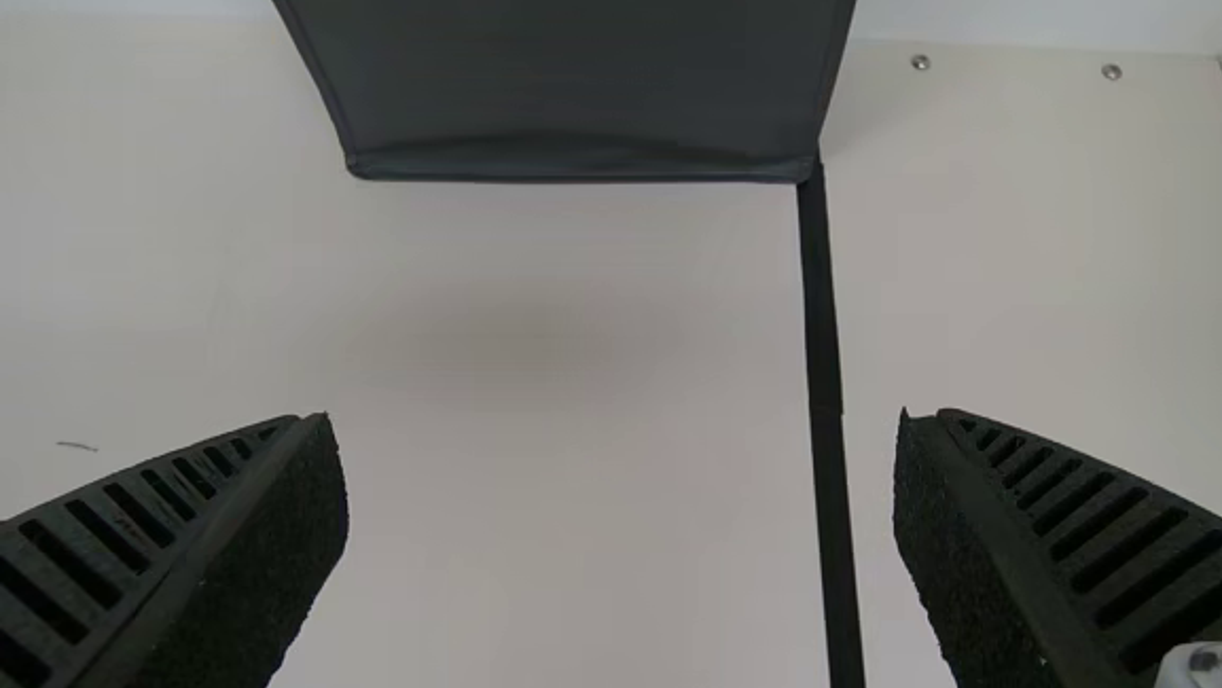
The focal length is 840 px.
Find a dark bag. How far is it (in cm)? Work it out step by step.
Location: (547, 28)
Opposite edges: (289, 28), (846, 28)
Size in pixels = 846 - 289 = 557 px
Real size ≈ 28.9 cm
Distance from the camera = focal length · real size / size in pixels = 840 · 28.9 / 557 = 43.6 cm
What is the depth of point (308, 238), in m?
0.506
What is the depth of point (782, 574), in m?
0.432
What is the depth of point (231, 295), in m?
0.487
